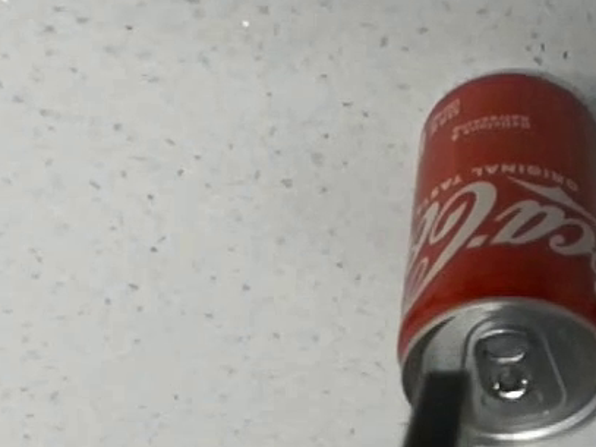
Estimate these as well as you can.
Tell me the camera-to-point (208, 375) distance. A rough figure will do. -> 43 cm
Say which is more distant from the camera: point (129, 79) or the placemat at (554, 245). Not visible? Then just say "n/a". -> n/a
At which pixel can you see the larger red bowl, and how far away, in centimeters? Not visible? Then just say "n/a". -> n/a
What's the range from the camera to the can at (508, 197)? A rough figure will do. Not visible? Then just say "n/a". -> 28 cm
